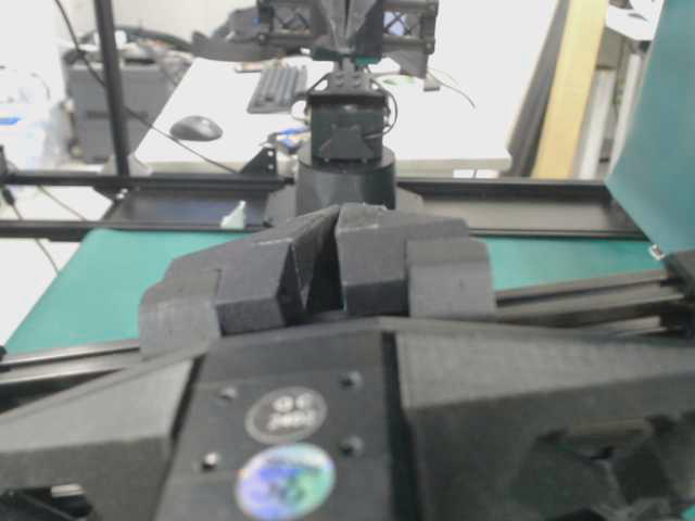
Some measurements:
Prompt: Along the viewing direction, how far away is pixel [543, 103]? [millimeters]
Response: 1095 millimeters

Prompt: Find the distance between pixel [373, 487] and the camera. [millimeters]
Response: 74 millimeters

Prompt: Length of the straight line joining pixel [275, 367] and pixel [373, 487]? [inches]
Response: 0.9 inches

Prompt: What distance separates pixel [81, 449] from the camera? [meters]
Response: 0.083 meters

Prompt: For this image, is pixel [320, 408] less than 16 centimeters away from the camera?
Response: yep

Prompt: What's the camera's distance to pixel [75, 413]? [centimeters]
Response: 8.7 centimeters

